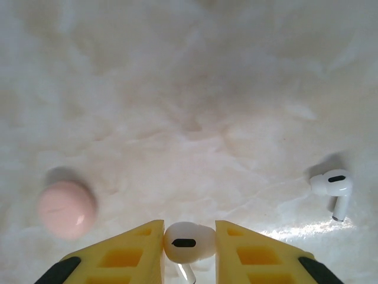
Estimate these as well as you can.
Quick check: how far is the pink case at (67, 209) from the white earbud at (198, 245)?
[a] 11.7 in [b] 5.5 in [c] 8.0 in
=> b
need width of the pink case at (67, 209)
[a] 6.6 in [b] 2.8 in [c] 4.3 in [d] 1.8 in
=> d
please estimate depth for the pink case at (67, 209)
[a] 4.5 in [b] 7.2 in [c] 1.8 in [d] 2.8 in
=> b
